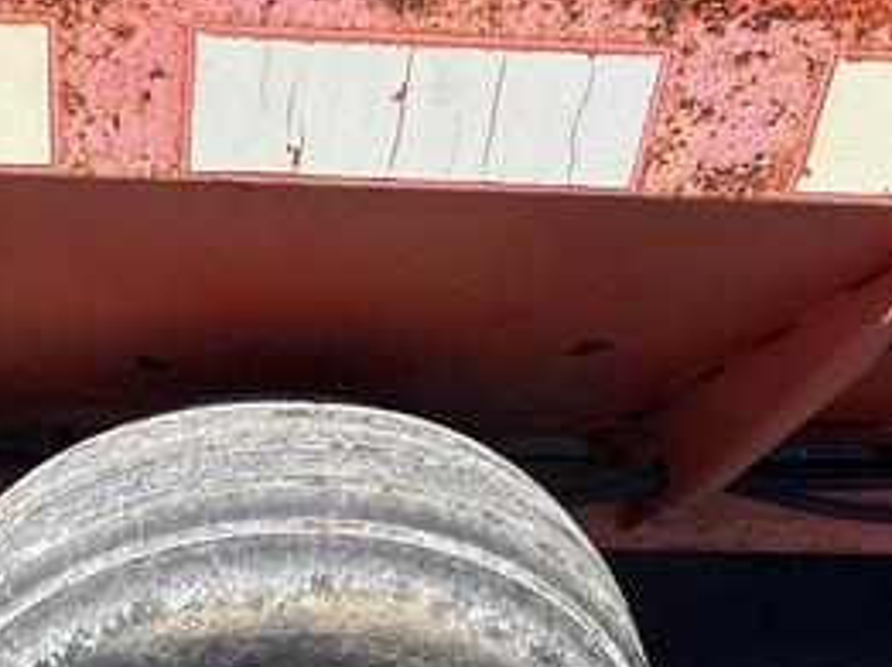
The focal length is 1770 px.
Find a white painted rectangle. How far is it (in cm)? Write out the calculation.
Location: (418, 111)
Endpoints: (193, 104), (647, 121)
Apparent size = √((647 - 193)² + (121 - 104)²) = 454 px
Real size ≈ 35.0 cm
Distance from the camera = focal length · real size / apparent size = 1770 · 35.0 / 454 = 136.5 cm
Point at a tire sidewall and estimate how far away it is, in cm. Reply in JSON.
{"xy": [275, 641], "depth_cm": 148.3}
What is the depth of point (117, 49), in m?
1.332
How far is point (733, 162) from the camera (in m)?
1.399
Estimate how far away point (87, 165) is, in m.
1.381
